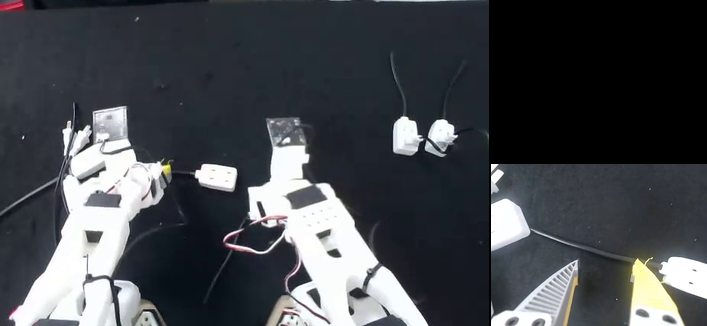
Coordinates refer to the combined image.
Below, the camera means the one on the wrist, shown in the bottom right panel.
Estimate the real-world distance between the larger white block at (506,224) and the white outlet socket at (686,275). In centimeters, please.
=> Around 16.1 centimeters
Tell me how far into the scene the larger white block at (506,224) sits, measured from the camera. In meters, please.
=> Around 0.122 meters
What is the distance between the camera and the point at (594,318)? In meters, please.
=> Around 0.142 meters
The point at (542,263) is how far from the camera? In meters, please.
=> Around 0.142 meters
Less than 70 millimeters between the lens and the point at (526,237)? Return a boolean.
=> False
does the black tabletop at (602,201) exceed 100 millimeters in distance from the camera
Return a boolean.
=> True
